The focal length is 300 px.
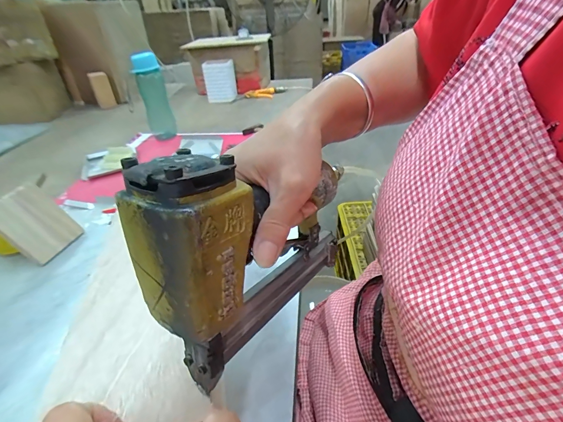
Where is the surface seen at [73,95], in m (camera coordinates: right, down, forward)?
(-0.907, -0.502, 1.324)

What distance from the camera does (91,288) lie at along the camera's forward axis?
1.043ft

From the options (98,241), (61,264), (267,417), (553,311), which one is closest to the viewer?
(553,311)

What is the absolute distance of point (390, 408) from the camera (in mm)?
270

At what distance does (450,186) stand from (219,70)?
1.277 metres

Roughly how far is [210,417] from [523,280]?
0.192 metres

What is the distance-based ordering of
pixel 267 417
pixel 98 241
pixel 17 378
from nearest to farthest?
pixel 267 417
pixel 17 378
pixel 98 241

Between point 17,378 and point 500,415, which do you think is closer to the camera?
point 500,415

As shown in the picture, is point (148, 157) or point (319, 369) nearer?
point (319, 369)

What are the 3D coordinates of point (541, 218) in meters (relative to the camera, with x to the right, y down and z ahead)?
(0.116, 0.003, 0.136)

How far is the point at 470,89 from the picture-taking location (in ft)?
0.576

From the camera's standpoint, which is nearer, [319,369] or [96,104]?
[319,369]

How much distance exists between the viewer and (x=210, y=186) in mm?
155

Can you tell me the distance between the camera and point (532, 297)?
0.126 metres

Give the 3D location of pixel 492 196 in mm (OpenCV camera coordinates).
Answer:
(106, -7, 153)

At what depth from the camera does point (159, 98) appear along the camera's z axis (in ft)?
3.175

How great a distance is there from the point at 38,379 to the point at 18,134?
1.004 metres

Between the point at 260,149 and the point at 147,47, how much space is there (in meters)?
1.776

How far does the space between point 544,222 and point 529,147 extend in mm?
35

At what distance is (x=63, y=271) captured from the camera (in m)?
0.466

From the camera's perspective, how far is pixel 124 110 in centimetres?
123.4

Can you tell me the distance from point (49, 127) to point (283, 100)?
85.4 cm

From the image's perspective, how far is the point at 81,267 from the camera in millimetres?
470
